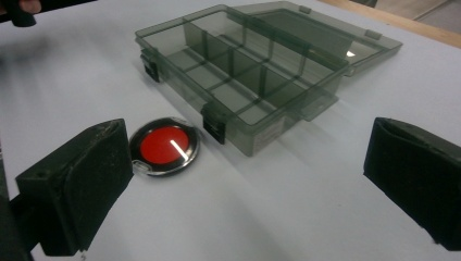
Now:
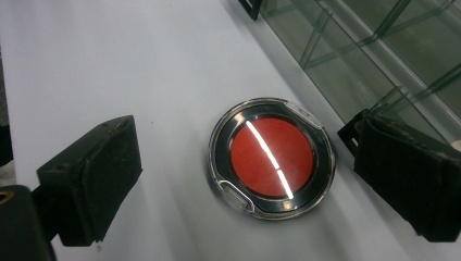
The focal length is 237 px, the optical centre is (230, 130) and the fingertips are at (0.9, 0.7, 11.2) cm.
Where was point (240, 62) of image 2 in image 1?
[150, 105]
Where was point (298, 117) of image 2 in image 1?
[178, 123]
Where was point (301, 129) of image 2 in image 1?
[181, 128]
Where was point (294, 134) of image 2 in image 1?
[177, 131]
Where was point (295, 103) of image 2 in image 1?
[178, 118]
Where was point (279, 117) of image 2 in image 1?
[168, 125]
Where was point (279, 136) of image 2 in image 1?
[168, 134]
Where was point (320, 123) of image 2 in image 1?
[191, 123]
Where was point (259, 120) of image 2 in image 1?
[157, 129]
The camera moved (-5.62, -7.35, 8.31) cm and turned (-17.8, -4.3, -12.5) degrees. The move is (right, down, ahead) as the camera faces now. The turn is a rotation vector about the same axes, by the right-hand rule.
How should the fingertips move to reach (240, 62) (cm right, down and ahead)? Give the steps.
In image 1: (150, 105)
Lens distortion: small
Without the rotation = (150, 105) rotated by (17.8, 4.3, 12.5) degrees = (179, 11)
Shift in x = 179 - 240 = -61 px
Pixels from centre = 179 - 230 = -51 px
Depth = (focal length * move right - pixels from centre * move ahead) / shift = (237 * (-5.62) - (-51) * 8.31) / (-61) = (-1331.94 - (-423.81)) / (-61) = -908.13 / (-61) = 14.9 cm
Right of the camera = (x - centre x) * depth / focal length = (240 - 230) * 14.9 / 237 = 0.6 cm
Down from the camera = (y - centre y) * depth / focal length = (62 - 130) * 14.9 / 237 = -4.3 cm
Offset = (right, down, depth) - fingertips = (0.6, -4.3, 14.9) - (0.9, 0.7, 11.2) = (-0.3, -5.0, 3.7) cm
Would closing now pinch that exact spot? no
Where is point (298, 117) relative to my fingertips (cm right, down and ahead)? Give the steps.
In image 1: (178, 123)
Lens distortion: small
Without the rotation = (178, 123) rotated by (17.8, 4.3, 12.5) degrees = (205, 37)
Shift in x = 205 - 298 = -93 px
Pixels from centre = 205 - 230 = -25 px
Depth = (focal length * move right - pixels from centre * move ahead) / shift = (237 * (-5.62) - (-25) * 8.31) / (-93) = (-1331.94 - (-207.75)) / (-93) = -1124.19 / (-93) = 12.1 cm
Right of the camera = (x - centre x) * depth / focal length = (298 - 230) * 12.1 / 237 = 3.5 cm
Down from the camera = (y - centre y) * depth / focal length = (117 - 130) * 12.1 / 237 = -0.7 cm
Offset = (right, down, depth) - fingertips = (3.5, -0.7, 12.1) - (0.9, 0.7, 11.2) = (2.6, -1.4, 0.9) cm
Would closing now pinch that exact spot? maybe
